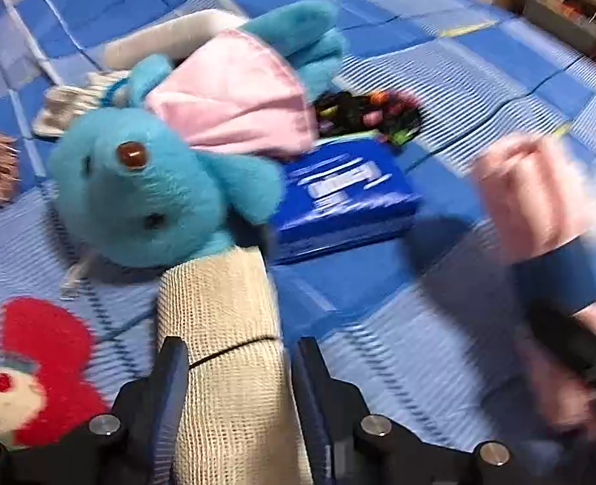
[request] Work out how far point [550, 196] is from point [204, 453]. [metres]
[reply] about 0.137 m
[request] point [238, 84] vs point [374, 233], which is further away
[reply] point [374, 233]
[request] Estimate depth: point [204, 453]. [metres]
[reply] about 0.103 m
[request] Guess how far point [550, 196] is from the lens. [metres]
[reply] about 0.119 m
